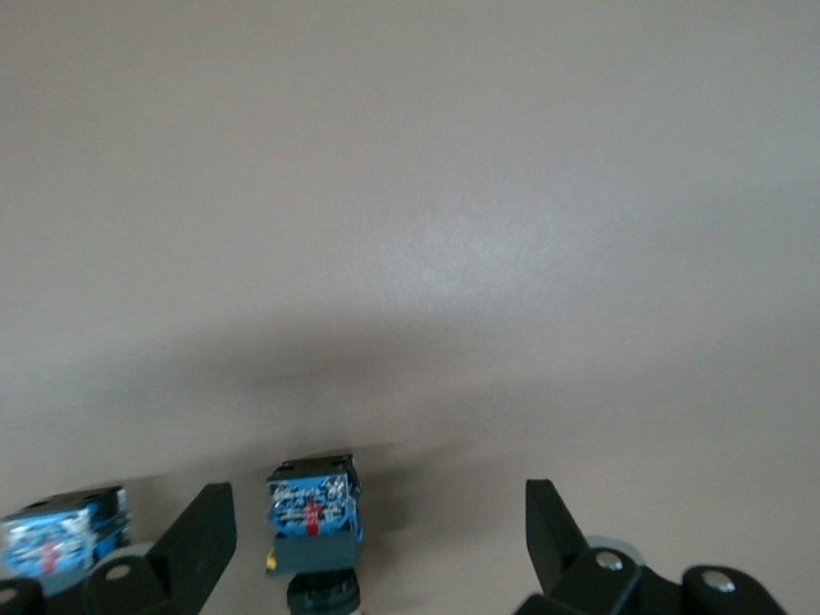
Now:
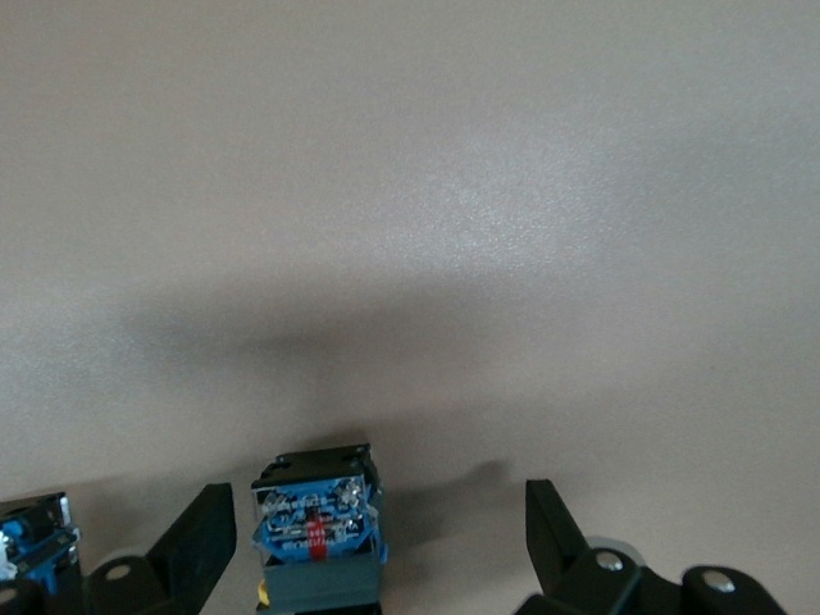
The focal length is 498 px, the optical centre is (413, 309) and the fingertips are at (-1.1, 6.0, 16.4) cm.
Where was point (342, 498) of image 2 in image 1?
[331, 491]
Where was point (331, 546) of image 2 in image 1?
[321, 525]
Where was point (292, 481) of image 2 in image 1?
[295, 477]
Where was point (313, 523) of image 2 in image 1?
[309, 508]
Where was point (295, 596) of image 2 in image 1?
[295, 561]
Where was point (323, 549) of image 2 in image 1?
[316, 527]
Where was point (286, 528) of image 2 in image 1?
[290, 511]
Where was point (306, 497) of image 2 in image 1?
[305, 489]
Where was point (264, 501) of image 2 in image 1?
[274, 492]
